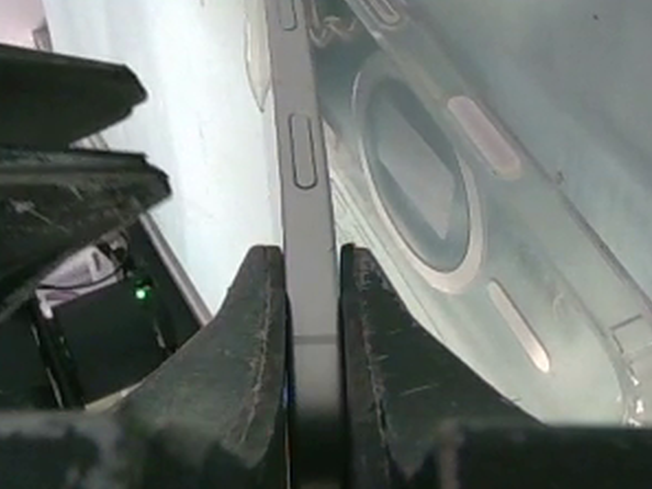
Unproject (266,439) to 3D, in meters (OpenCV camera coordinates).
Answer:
(-0.005, 0.016, 0.074)

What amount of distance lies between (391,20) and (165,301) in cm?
36.2

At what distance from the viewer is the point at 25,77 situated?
0.203 meters

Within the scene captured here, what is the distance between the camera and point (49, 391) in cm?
48.9

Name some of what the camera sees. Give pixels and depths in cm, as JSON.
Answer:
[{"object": "case", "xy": [519, 251], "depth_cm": 16.7}]

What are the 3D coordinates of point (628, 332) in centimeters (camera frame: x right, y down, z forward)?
(4.9, 1.4, 14.2)

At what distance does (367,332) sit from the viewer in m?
0.103

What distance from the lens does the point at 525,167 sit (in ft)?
0.507

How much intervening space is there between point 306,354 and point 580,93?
0.065m

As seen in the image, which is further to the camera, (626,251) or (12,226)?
(12,226)

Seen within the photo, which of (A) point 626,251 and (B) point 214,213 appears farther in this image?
(B) point 214,213

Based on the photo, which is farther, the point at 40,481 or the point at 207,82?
the point at 207,82

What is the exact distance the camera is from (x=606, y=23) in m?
0.125

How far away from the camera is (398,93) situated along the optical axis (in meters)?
0.188

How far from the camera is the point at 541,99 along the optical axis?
5.73 inches

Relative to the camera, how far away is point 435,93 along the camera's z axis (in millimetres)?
167

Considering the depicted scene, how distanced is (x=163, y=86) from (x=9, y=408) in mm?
208

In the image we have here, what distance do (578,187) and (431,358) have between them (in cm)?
6.2
